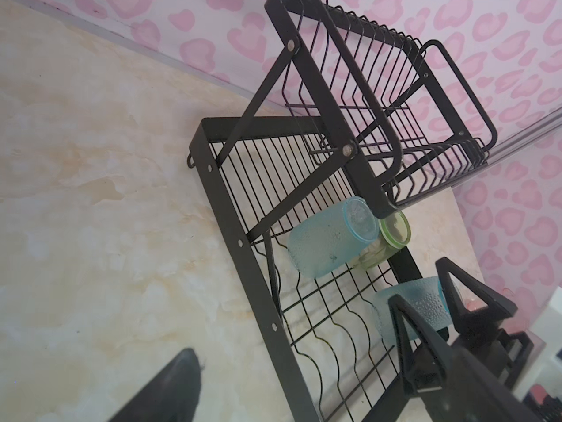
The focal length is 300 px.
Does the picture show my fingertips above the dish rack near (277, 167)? No.
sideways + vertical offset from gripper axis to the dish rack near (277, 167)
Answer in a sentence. Go 7.4 centimeters left and 9.6 centimeters down.
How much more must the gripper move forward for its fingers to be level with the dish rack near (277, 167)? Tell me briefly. The dish rack: 39.7 centimeters.
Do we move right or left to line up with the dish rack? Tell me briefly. Left, that's it.
